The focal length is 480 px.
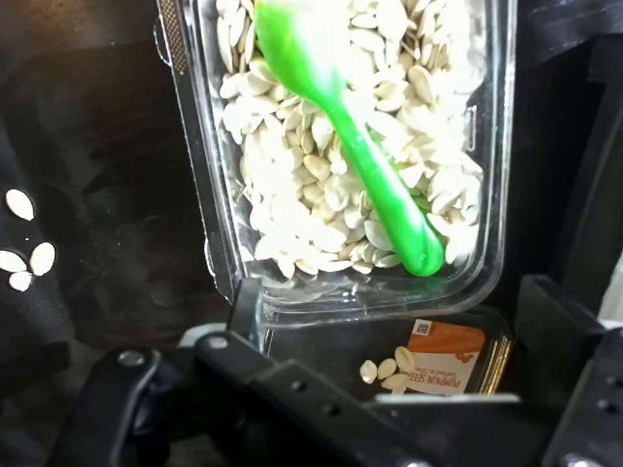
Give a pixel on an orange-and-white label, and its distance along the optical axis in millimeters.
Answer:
(447, 342), 324 millimeters

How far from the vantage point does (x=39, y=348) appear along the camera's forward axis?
1.045ft

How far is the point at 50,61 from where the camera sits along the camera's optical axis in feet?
0.823

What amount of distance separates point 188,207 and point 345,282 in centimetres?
10.4

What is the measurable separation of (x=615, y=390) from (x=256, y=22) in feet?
0.599

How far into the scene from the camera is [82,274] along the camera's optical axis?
0.300 metres

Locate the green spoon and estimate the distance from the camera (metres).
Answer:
[385, 181], 0.234 metres

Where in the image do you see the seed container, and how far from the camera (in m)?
[500, 163], 0.224 m

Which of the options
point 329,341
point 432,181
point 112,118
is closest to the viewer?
point 432,181

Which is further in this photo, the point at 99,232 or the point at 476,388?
the point at 476,388

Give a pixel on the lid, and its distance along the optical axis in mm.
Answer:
[334, 353], 324 mm

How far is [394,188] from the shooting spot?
236mm

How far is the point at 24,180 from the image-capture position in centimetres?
27.5

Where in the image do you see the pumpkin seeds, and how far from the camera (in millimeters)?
(283, 207), 251 millimeters

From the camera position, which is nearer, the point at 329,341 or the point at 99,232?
the point at 99,232

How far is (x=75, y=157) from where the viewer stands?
27.1cm

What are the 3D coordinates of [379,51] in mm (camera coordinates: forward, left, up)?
(216, -31, 82)

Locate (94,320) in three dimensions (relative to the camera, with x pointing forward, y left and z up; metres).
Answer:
(0.312, 0.143, -0.058)

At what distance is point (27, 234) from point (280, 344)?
172mm

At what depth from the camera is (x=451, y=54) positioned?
21.7 cm

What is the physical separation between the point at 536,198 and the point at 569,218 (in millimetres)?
22

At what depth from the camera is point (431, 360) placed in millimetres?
329
